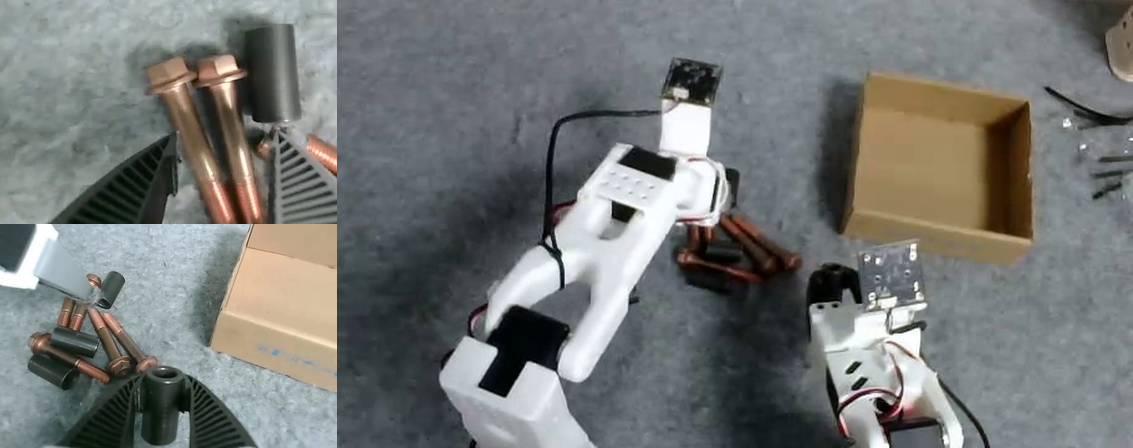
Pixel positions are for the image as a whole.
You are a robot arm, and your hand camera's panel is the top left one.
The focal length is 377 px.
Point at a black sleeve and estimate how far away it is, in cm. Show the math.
Pixel: (270, 74)
Edges: (268, 24), (276, 122)
Size in pixels = √((276 - 268)² + (122 - 24)²) = 98 px
Real size ≈ 3.3 cm
Depth = focal length · real size / size in pixels = 377 · 3.3 / 98 = 12.7 cm
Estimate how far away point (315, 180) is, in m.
0.095
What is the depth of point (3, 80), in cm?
14.2
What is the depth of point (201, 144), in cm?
13.5
